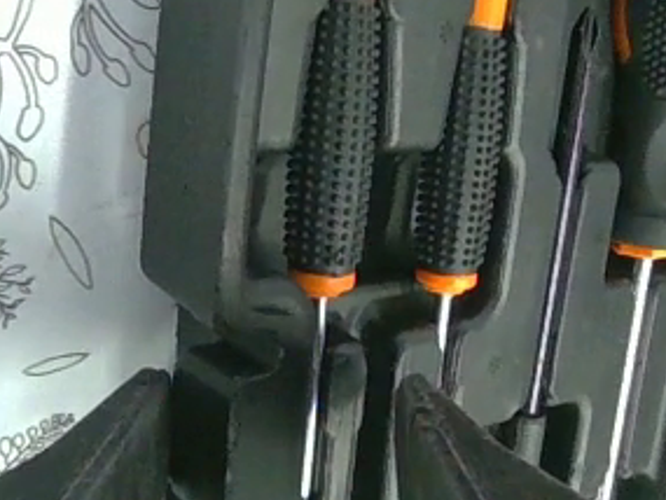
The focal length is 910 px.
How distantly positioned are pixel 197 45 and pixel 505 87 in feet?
0.186

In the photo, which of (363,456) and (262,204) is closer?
(262,204)

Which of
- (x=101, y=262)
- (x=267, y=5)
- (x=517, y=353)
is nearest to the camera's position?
(x=267, y=5)

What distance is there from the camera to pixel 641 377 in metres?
0.210

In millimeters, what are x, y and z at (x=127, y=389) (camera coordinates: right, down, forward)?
(-30, 21, 133)

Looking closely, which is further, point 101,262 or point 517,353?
point 517,353

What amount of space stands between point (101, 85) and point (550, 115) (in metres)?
0.079

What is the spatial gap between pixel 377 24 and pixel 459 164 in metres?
0.029

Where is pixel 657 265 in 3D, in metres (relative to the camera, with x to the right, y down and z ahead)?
(0.073, 0.003, 0.206)

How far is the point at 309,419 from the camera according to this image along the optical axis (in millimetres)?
147

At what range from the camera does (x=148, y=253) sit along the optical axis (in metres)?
0.141

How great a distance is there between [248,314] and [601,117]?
0.293ft

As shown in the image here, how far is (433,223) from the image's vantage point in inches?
6.15

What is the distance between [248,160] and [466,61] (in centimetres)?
4.5

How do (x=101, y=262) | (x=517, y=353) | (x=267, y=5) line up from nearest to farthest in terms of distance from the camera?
(x=267, y=5)
(x=101, y=262)
(x=517, y=353)

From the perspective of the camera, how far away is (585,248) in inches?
7.18

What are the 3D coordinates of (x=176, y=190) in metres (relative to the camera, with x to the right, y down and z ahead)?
(-0.023, -0.009, 0.134)

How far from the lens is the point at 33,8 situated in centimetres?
13.1

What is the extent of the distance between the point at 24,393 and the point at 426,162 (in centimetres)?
7.6

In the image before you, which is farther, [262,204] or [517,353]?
[517,353]

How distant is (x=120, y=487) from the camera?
104mm

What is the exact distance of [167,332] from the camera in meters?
0.158

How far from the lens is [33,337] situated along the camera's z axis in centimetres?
14.2
